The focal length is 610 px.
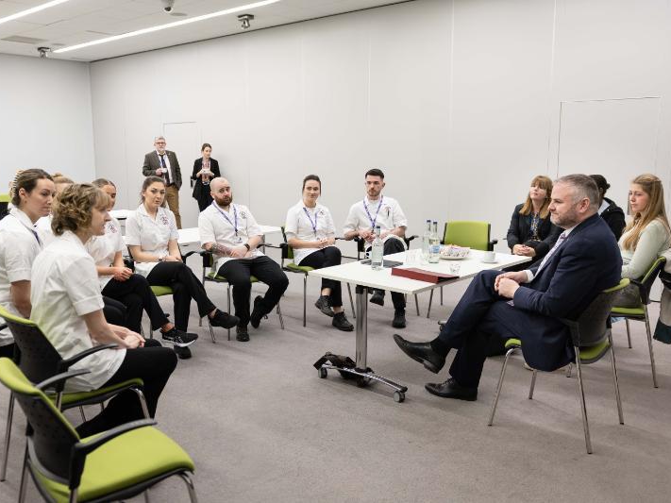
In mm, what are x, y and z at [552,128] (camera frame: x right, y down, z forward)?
(2384, -1348, 6666)

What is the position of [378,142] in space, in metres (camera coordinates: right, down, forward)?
(0.59, -1.47, 8.21)

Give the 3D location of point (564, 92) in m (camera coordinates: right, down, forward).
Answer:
(2.46, -1.71, 6.52)

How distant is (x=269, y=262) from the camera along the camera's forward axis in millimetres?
5150

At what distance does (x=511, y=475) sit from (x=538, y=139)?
15.9 feet

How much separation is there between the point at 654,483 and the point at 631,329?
2632 millimetres

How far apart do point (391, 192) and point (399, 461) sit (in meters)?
5.59

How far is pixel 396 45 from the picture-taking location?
7839mm

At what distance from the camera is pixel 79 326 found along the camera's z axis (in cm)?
249

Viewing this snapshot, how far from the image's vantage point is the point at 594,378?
3.98m

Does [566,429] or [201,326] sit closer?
[566,429]

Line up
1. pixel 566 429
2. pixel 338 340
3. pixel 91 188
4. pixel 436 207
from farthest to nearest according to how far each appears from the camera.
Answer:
1. pixel 436 207
2. pixel 338 340
3. pixel 566 429
4. pixel 91 188

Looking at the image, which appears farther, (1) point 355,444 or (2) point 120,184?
(2) point 120,184

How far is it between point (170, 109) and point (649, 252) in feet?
30.3

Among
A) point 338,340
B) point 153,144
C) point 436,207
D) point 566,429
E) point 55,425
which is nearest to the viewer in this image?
point 55,425

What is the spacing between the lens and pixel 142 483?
71.6 inches

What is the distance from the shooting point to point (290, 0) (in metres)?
7.59

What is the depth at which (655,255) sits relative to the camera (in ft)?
12.7

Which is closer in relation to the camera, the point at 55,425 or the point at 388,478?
the point at 55,425

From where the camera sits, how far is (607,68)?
620cm

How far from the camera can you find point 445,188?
25.1 feet

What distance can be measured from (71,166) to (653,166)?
11.1m

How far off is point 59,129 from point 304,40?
651 centimetres
